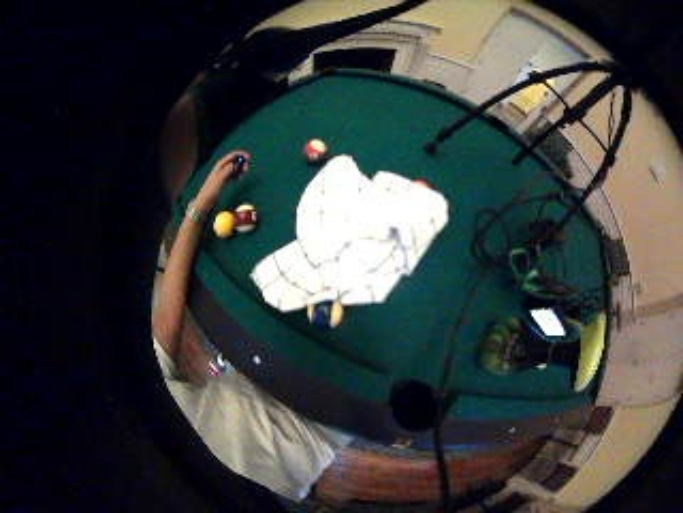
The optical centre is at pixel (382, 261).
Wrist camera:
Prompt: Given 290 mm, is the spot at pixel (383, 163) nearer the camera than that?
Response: no

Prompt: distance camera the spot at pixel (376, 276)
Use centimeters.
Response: 26.8

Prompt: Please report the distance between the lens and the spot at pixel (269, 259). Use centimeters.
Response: 25.1

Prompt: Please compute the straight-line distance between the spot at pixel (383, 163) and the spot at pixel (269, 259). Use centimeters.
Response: 33.0

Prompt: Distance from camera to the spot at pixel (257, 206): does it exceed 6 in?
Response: yes

